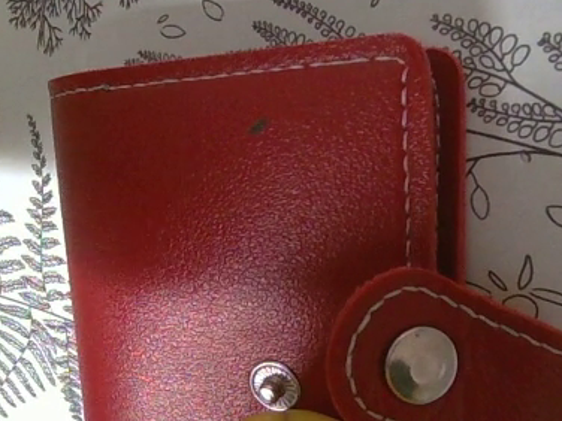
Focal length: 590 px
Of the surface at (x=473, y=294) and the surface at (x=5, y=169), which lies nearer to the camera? surface at (x=473, y=294)
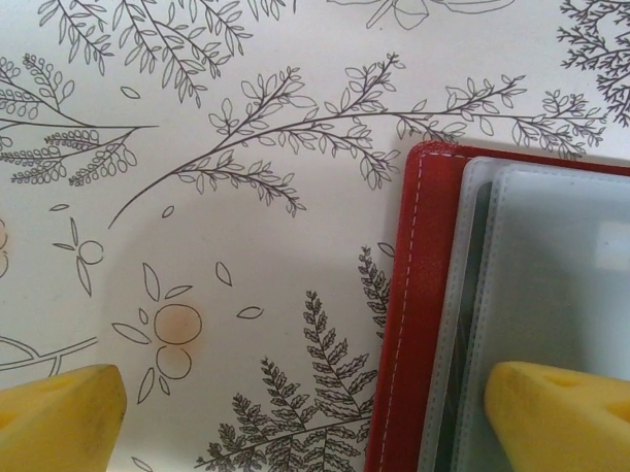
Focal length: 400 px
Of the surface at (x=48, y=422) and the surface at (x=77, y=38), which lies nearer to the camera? surface at (x=48, y=422)
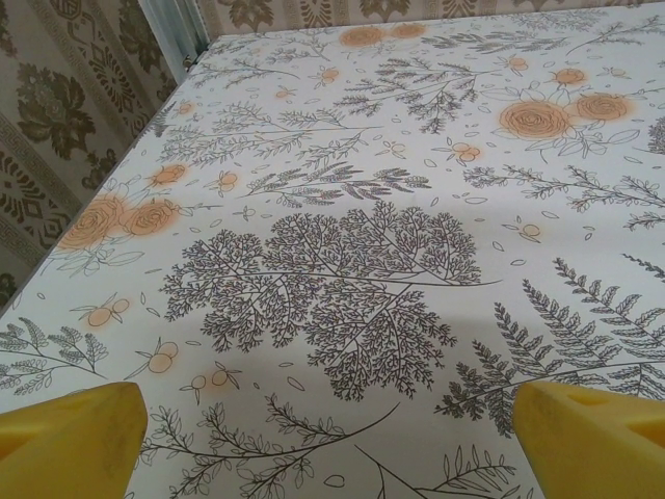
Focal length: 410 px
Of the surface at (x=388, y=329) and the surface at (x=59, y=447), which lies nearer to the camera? surface at (x=59, y=447)
